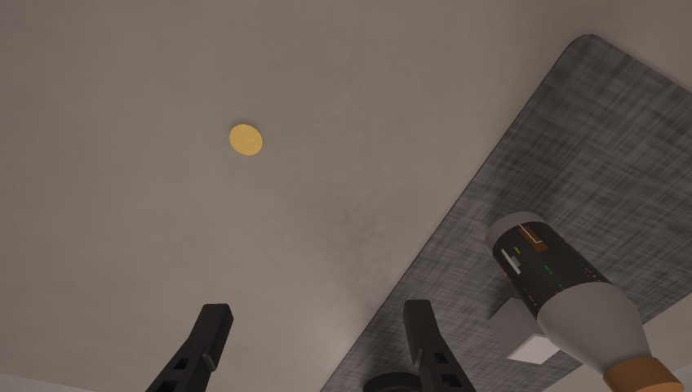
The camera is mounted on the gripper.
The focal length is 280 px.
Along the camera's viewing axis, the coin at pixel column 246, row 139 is 0.203m out.
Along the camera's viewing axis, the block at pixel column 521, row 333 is 0.288m out.
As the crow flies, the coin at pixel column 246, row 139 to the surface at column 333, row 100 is 0.069m.
